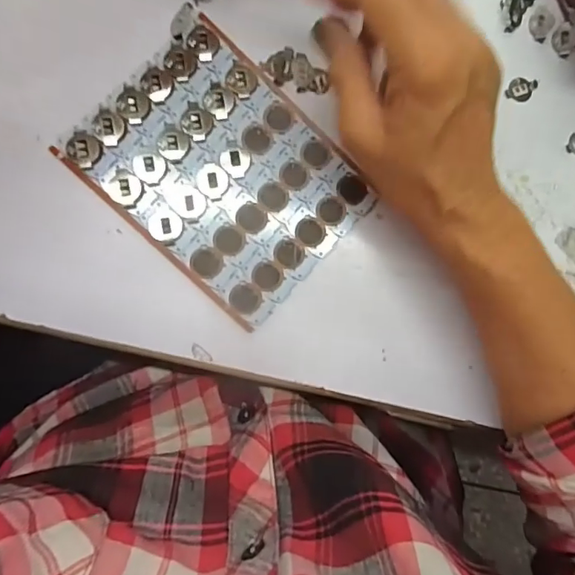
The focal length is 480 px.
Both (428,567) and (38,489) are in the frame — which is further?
(38,489)

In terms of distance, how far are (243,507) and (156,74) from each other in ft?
0.811

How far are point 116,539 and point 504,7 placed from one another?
0.373 meters

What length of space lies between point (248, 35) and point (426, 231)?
164mm

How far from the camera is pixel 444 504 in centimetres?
38.2

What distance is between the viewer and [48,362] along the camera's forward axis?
1.397 feet

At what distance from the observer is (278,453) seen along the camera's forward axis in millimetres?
299

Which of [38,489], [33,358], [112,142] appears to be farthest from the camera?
[33,358]

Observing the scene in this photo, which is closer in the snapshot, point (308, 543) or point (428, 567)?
point (428, 567)

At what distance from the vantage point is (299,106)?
0.950ft

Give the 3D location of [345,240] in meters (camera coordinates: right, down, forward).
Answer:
(0.037, -0.029, 0.291)

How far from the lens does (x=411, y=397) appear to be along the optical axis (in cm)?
29.5

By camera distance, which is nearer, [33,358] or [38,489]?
[38,489]

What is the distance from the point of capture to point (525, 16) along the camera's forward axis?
0.967 ft

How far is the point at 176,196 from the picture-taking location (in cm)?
28.6

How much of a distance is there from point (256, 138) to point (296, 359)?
13.4cm

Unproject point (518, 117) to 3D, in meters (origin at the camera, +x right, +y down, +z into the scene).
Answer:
(0.153, -0.112, 0.295)

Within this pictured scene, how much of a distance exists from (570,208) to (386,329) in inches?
5.92

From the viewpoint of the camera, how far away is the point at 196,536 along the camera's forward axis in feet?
0.867

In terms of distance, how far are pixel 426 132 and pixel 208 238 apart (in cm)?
14.2

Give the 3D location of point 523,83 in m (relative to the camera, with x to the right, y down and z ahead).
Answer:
(0.157, -0.136, 0.296)

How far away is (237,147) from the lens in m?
0.289

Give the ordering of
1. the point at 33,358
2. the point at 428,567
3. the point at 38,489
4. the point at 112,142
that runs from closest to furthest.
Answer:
the point at 428,567 < the point at 38,489 < the point at 112,142 < the point at 33,358
